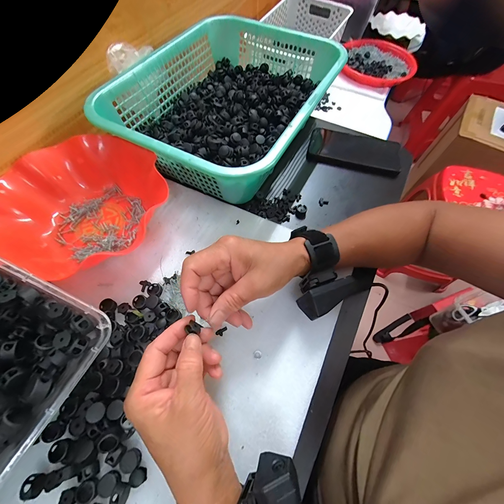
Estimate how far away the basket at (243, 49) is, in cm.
41.0
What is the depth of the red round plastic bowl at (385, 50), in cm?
69.7
